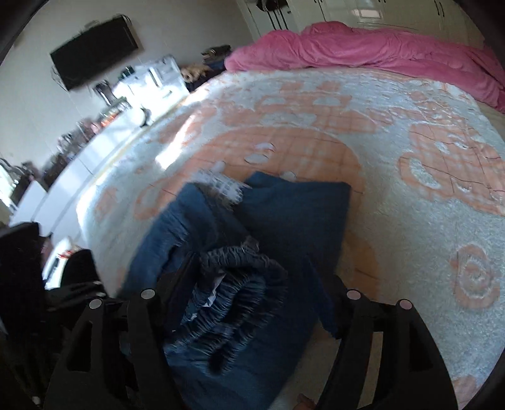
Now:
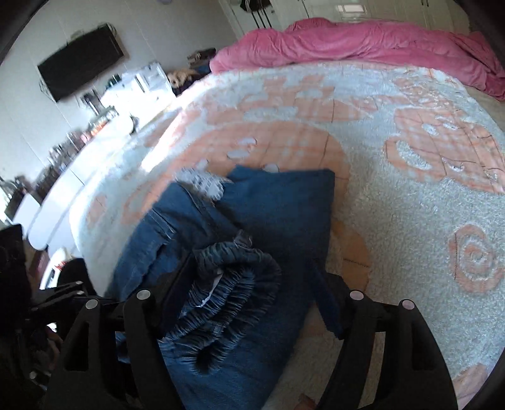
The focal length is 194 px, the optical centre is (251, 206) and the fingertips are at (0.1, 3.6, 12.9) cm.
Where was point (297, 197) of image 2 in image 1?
[313, 207]
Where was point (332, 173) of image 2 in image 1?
[348, 186]
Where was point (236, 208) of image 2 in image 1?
[254, 213]
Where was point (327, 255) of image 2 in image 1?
[337, 264]
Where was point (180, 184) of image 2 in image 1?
[197, 185]
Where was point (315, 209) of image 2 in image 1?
[330, 221]
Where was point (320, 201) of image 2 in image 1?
[335, 212]
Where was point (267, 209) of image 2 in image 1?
[283, 217]
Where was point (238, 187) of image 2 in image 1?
[256, 193]
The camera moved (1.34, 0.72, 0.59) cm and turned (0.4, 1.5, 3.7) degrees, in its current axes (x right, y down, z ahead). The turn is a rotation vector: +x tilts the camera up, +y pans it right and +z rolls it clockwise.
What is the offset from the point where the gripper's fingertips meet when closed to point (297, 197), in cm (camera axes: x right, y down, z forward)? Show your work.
Match in image 1: (313, 207)
Lens distortion: too large to triangulate
Estimated depth ≈ 14.6 cm
Right of the camera = (x − centre x) × depth / focal length = (297 − 251) × 14.6 / 194 = 3.5 cm
Down from the camera = (y − centre y) × depth / focal length = (197 − 206) × 14.6 / 194 = -0.7 cm
From the fingertips = (right, down, depth) − fingertips = (3.5, -0.7, 14.6) − (0.1, 3.6, 12.9) = (3.4, -4.3, 1.7) cm
Between the fingers? no
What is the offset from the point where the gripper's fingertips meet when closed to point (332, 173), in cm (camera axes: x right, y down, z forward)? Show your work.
Match in image 1: (348, 186)
Lens distortion: too large to triangulate
Estimated depth ≈ 14.7 cm
Right of the camera ≈ 6.7 cm
Down from the camera ≈ -2.7 cm
From the fingertips = (right, down, depth) − fingertips = (6.7, -2.7, 14.7) − (0.1, 3.6, 12.9) = (6.6, -6.3, 1.8) cm
Between the fingers? no
